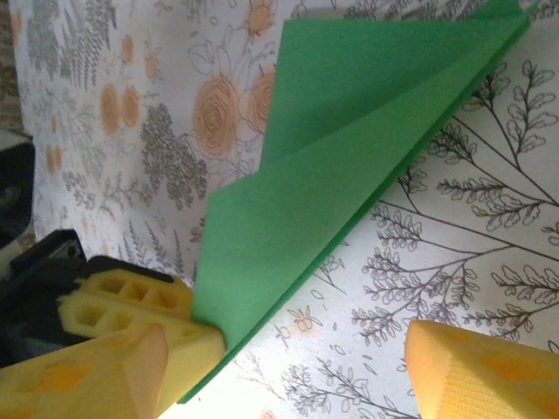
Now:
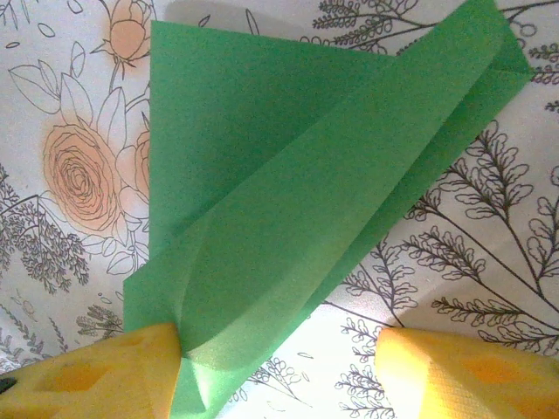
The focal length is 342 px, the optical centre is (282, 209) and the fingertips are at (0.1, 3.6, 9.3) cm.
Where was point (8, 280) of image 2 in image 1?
[155, 202]
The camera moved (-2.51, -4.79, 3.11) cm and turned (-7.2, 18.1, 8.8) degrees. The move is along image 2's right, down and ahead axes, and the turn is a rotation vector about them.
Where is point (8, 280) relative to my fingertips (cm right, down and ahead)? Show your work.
Match in image 1: (155, 202)
Lens distortion: small
With the camera's turn undone = (155, 202) rotated by (7.2, -18.1, -8.8) degrees = (6, 186)
Parallax in y = 186 - 280 = -94 px
Pixels from centre = 186 - 209 = -23 px
Depth = (focal length × move down - pixels from centre × move ahead) / parallax = (342 × (-4.79) - (-23) × 3.11) / (-94) = (-1638.18 - (-71.53)) / (-94) = -1566.65 / (-94) = 16.7 cm
Right of the camera ≈ -13.6 cm
Down from the camera ≈ 3.5 cm
From the fingertips = (right, down, depth) - fingertips = (-13.6, 3.5, 16.7) - (0.1, 3.6, 9.3) = (-13.7, -0.1, 7.4) cm
Between the fingers? no
